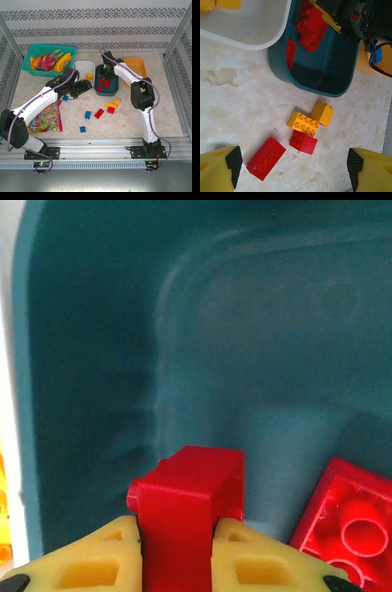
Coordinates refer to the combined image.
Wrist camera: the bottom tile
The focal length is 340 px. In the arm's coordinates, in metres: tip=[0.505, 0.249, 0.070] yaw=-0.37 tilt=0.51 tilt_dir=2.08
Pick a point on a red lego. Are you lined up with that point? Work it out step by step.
Red lego: at (189, 502)
Going straight down, the gripper lands at: (178, 538)
Offset right in the image ≈ 0.007 m
Offset up in the image ≈ 0.017 m
Image right, in the arm's axes = (cos(yaw), sin(yaw)) = (cos(-0.37), sin(-0.37)) = (0.932, -0.362)
Image up, in the arm's axes = (-sin(yaw), cos(yaw)) = (0.362, 0.932)
Move = offset right * image right + offset up * image up = 0.007 * (0.932, -0.362) + 0.017 * (0.362, 0.932) = (0.013, 0.013) m
Goal = tip + move = (0.505, 0.249) + (0.013, 0.013) = (0.518, 0.262) m
Distance to move = sqrt(0.013^2 + 0.013^2) = 0.018 m
Lined up (within 0.02 m)? 0.018 < 0.02, so yes
